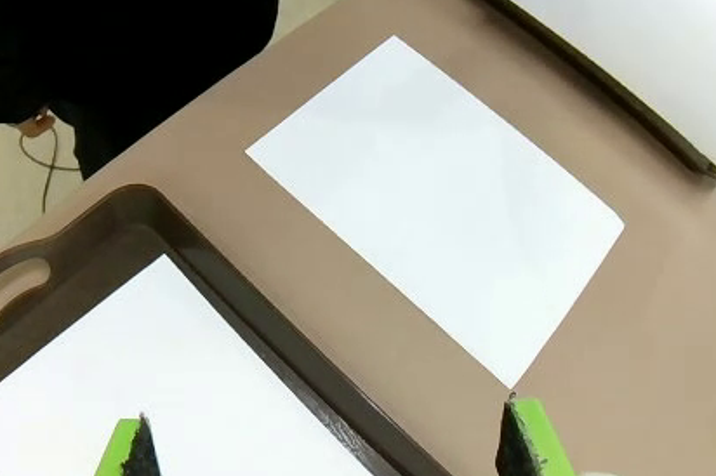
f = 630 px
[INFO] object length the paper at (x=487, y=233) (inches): 11.6
